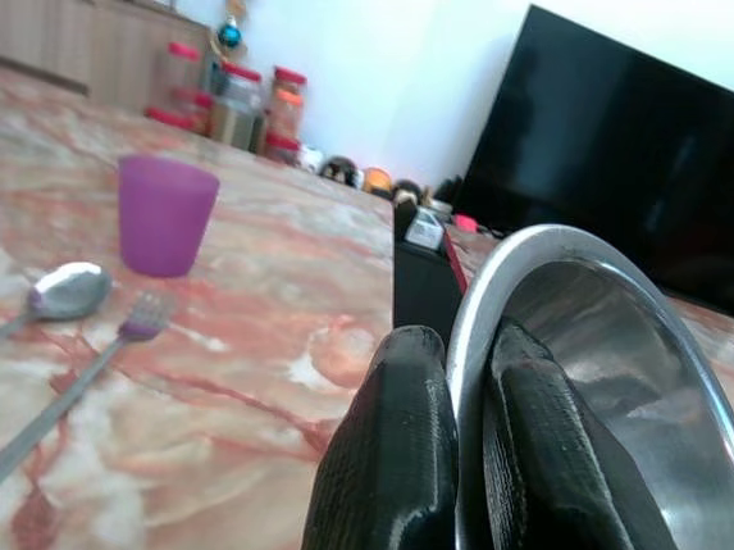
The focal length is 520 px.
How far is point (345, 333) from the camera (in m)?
0.424
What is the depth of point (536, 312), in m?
0.145
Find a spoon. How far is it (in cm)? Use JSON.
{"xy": [67, 290], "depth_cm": 32.4}
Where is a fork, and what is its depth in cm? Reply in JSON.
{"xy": [77, 385], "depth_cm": 27.2}
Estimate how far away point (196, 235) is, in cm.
41.3
